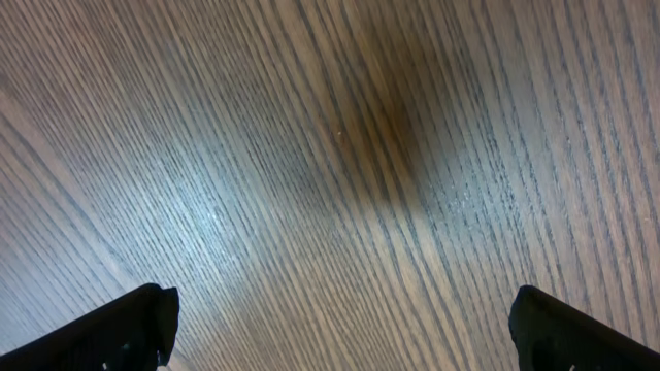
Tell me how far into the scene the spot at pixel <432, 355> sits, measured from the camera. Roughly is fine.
187 millimetres
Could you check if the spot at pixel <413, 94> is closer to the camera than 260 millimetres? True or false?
true
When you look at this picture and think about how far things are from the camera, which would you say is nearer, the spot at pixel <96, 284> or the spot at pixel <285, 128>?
the spot at pixel <285, 128>
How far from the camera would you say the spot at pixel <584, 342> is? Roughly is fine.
67 millimetres
